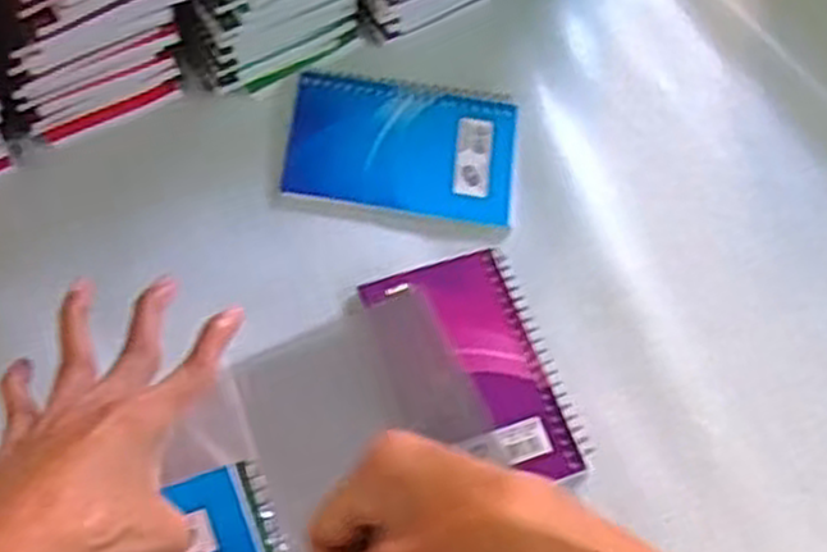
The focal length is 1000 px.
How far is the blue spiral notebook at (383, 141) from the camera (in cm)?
58.7
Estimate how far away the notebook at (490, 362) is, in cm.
53.0
